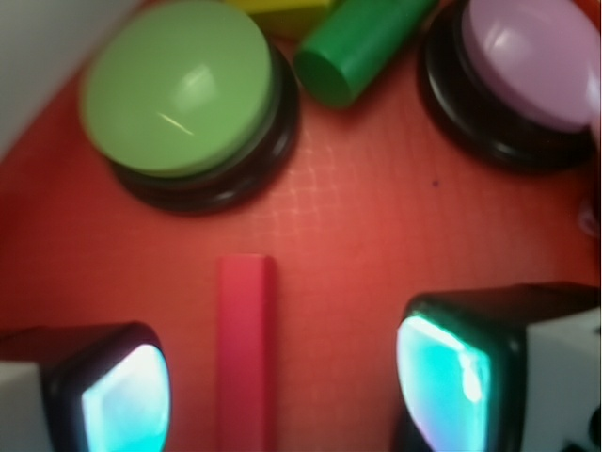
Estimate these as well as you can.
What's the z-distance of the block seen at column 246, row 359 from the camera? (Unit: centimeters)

I'd estimate 9.7 cm.

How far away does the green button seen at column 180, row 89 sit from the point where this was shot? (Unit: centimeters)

It's roughly 10.2 cm from the lens.

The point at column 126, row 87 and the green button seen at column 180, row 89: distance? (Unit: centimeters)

Just about 2.1 cm.

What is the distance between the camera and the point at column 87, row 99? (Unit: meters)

Roughly 0.108 m from the viewpoint.

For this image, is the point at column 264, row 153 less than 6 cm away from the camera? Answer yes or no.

no

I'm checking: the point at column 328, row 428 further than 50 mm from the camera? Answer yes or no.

yes

